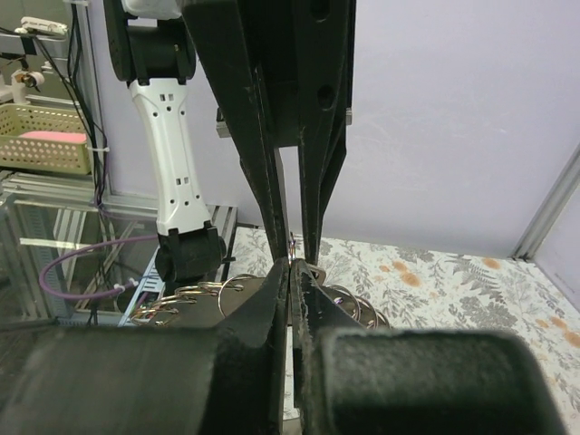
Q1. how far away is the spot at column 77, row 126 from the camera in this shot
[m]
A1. About 1.000 metres

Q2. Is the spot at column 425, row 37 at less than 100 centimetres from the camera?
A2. Yes

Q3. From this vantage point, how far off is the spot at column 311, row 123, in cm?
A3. About 14.9 centimetres

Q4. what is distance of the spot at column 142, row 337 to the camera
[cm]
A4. About 3.4 centimetres

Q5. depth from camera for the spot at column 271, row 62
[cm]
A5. About 14.5 centimetres

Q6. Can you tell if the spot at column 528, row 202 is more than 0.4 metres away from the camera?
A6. Yes

